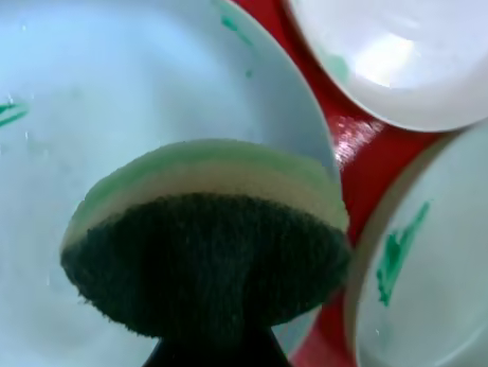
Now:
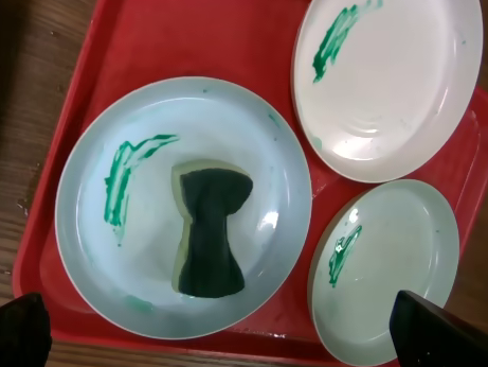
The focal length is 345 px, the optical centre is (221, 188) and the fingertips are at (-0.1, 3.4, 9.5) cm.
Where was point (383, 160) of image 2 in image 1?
[461, 79]
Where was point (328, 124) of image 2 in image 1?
[356, 24]
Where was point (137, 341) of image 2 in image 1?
out of view
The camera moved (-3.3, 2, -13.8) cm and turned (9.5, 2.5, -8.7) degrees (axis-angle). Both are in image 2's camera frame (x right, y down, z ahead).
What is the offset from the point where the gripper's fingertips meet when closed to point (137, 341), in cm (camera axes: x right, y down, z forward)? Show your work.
In image 1: out of view, so can't triangulate
Estimated depth ≈ 24.5 cm
Right of the camera = (x - centre x) × depth / focal length = (137 - 221) × 24.5 / 345 = -6.0 cm
Down from the camera = (y - centre y) × depth / focal length = (341 - 188) × 24.5 / 345 = 10.9 cm
Offset = (right, down, depth) - fingertips = (-6.0, 10.9, 24.5) - (-0.1, 3.4, 9.5) = (-5.9, 7.5, 15.0) cm
Between the fingers? no
